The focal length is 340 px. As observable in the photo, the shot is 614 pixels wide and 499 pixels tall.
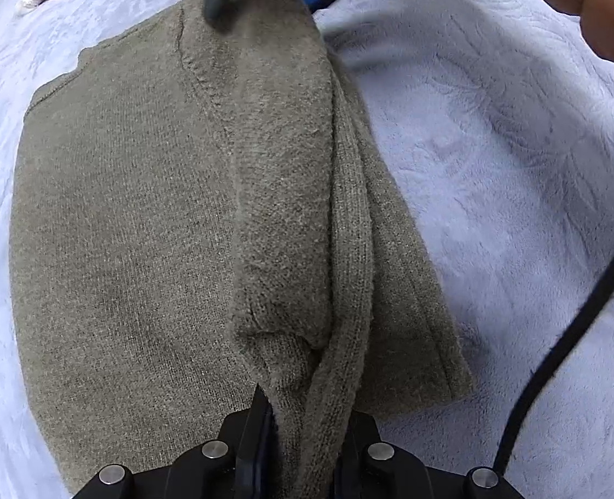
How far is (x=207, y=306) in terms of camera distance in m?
0.125

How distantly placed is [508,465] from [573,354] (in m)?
0.055

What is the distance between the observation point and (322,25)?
0.519 ft

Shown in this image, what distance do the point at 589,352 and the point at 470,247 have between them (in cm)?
7.6

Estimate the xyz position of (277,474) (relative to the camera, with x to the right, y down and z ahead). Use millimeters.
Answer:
(-8, 57, 73)

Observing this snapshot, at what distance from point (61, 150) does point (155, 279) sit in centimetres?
13.2

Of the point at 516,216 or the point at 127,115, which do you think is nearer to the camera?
the point at 516,216

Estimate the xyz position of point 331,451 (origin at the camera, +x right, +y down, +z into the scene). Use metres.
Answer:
(0.006, 0.050, 0.073)

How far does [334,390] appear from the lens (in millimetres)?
83

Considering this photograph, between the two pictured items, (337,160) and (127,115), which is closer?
(337,160)

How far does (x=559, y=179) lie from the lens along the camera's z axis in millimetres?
122

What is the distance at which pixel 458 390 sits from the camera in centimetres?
11.0

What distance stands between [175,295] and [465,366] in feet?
0.385

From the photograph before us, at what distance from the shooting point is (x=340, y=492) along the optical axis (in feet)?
0.202

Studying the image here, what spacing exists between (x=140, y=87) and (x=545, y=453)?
0.932 ft

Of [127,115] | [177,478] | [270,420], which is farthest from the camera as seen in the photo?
[127,115]

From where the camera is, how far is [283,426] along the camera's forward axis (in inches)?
3.12

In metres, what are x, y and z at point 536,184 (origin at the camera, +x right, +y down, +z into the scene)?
(0.101, -0.033, 0.123)

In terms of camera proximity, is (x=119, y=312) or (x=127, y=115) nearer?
(x=119, y=312)

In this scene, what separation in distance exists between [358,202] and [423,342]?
0.179 feet

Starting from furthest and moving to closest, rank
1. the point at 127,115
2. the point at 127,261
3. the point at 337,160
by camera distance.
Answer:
the point at 127,115, the point at 127,261, the point at 337,160

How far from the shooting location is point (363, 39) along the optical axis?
0.150 meters

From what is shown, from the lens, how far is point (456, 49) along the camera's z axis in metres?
0.139
